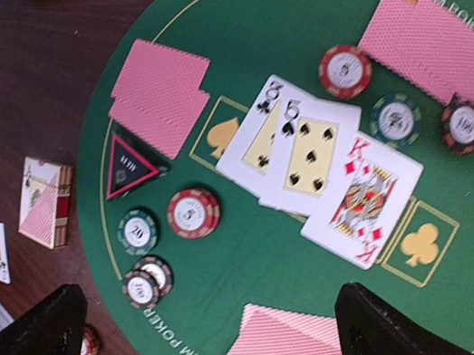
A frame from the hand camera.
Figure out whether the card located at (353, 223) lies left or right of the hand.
Right
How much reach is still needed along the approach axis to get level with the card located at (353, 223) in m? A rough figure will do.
Around 0.10 m
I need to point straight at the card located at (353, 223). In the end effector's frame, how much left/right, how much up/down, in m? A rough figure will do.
Right: 0.11 m and down: 0.05 m
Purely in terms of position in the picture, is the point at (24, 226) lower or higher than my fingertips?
Higher
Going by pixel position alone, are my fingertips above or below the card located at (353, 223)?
Below
